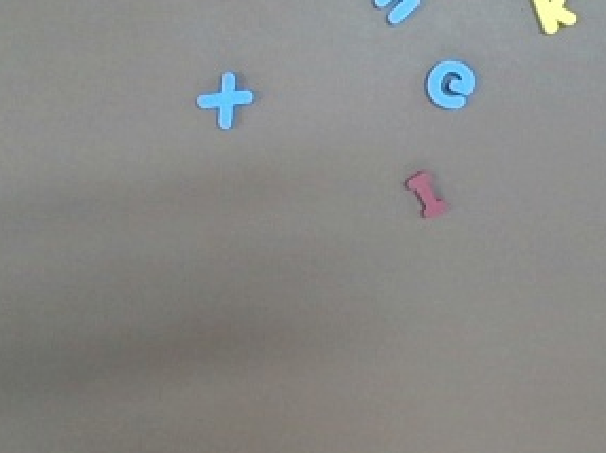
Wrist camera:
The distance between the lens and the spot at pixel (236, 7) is 562 mm.
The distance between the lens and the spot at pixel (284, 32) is 564 mm.
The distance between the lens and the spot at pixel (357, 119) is 572 mm.
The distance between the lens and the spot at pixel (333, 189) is 582 mm.
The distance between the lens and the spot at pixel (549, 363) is 600 mm.
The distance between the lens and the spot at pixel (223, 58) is 568 mm.
